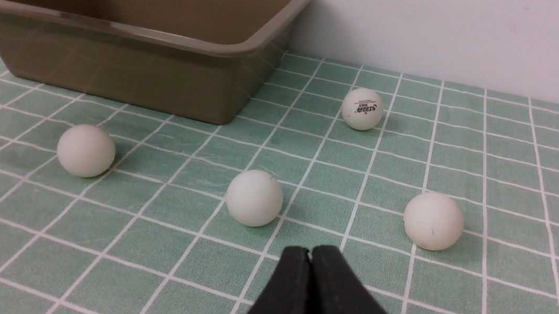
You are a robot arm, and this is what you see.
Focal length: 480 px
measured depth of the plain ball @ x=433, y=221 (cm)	32
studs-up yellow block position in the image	studs-up yellow block not found
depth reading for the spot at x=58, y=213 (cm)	35
